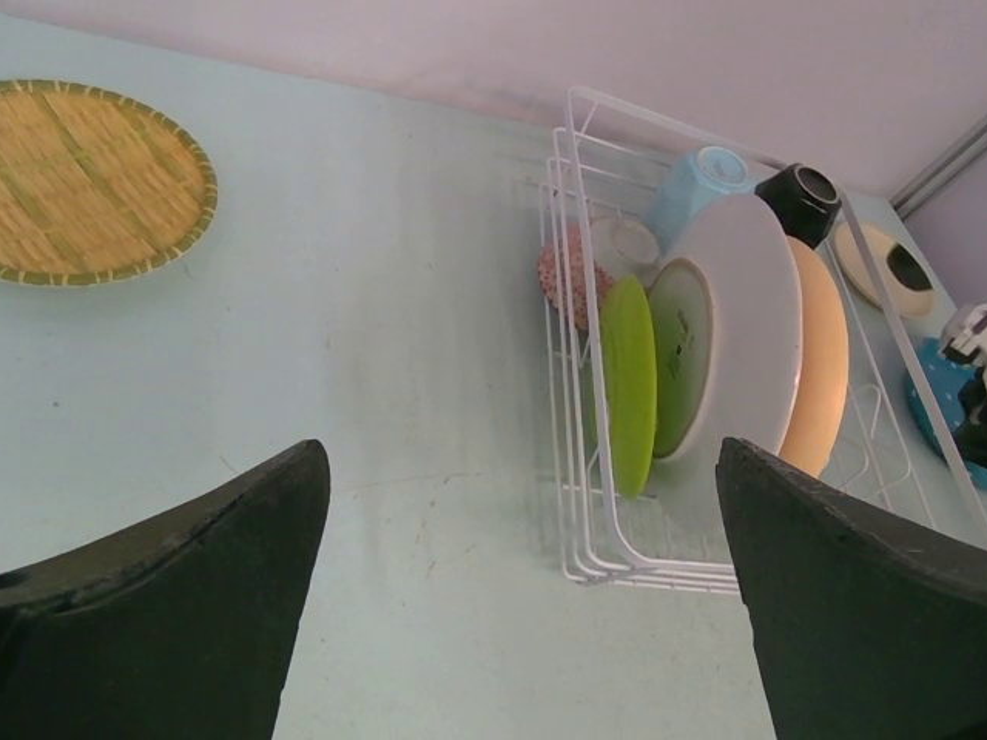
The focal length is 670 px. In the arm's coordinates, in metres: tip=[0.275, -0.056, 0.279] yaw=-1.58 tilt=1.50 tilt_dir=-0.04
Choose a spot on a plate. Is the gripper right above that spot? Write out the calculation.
Plate: at (623, 312)
Going straight down, the gripper lands at: (338, 675)
Offset right in the image ≈ 0.127 m
Offset up in the image ≈ 0.198 m
Image right, in the arm's axes = (cos(yaw), sin(yaw)) = (cos(-1.58), sin(-1.58)) = (-0.009, -1.000)
Image up, in the arm's axes = (-sin(yaw), cos(yaw)) = (1.000, -0.009)
Move = offset right × image right + offset up × image up = 0.127 × (-0.009, -1.000) + 0.198 × (1.000, -0.009) = (0.197, -0.129) m
Target = tip + move = (0.275, -0.056) + (0.197, -0.129) = (0.472, -0.185) m
Distance to move = √(0.197² + (-0.129)²) = 0.235 m
Lined up (within 0.02 m)? 0.235 ≥ 0.02, so no
